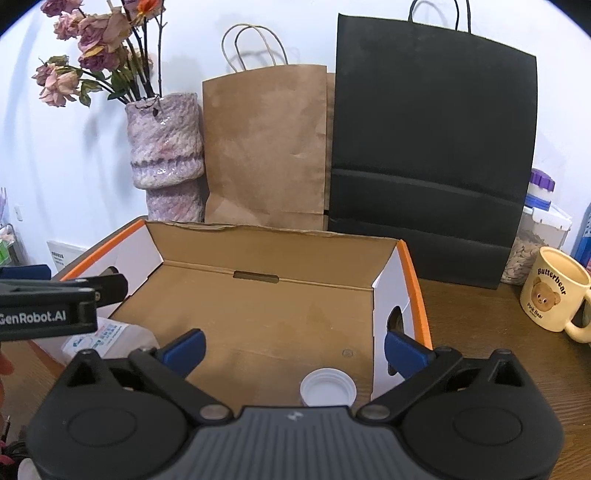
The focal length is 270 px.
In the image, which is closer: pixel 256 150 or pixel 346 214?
pixel 346 214

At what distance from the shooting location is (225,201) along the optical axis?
0.43m

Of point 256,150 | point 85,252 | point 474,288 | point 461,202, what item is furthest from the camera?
point 85,252

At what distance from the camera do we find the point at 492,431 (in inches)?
1.59

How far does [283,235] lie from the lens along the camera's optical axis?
0.982 feet

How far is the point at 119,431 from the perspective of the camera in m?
0.04

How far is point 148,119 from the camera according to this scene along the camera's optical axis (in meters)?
0.32

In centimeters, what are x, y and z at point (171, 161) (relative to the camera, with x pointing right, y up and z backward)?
(-18.9, 16.1, -36.6)

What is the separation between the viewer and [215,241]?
12.77 inches

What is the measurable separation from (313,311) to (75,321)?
0.741 feet

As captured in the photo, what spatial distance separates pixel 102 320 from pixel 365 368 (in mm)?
241

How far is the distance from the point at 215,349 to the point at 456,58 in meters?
0.40

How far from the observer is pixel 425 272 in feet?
1.09

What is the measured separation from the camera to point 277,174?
36.8 cm

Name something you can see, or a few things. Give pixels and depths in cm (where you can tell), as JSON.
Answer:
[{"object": "white round lid", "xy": [328, 388], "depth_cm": 18.8}, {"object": "cream bear mug", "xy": [554, 299]}, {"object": "pack", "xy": [111, 338], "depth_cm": 18.3}, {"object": "lidded container", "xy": [536, 240]}]

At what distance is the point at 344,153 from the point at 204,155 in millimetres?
248

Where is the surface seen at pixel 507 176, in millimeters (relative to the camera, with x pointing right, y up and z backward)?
(248, 106, -240)
